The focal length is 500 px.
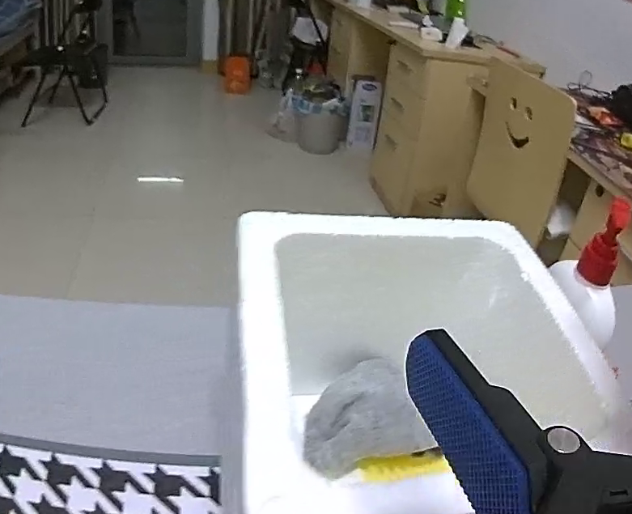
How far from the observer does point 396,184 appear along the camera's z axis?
202.3 centimetres

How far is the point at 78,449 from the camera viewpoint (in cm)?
29.4

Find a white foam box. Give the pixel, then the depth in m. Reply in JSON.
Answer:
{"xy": [260, 435], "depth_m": 0.160}

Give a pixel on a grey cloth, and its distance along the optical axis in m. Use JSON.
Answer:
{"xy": [358, 406], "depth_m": 0.292}

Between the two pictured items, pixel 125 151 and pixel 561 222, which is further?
pixel 125 151

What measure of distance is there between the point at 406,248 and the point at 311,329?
7.4 centimetres

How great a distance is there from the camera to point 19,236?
158.8cm

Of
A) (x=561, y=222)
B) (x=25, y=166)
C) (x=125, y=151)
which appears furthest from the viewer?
(x=125, y=151)

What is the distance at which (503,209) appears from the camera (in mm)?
1242

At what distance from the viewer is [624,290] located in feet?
1.797

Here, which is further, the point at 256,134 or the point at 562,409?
the point at 256,134

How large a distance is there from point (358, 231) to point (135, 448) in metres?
0.206

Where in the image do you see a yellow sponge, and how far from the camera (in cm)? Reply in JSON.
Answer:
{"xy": [398, 469], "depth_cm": 29.4}

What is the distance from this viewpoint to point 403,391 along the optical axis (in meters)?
0.301

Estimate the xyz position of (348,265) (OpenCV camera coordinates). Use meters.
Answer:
(0.018, 0.005, 0.279)

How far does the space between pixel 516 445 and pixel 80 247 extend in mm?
1767

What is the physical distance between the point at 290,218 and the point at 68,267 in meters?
1.491

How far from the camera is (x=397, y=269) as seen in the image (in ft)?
0.943

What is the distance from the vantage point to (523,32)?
1859 mm

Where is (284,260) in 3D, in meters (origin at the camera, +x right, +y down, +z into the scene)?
(-0.017, 0.002, 0.264)
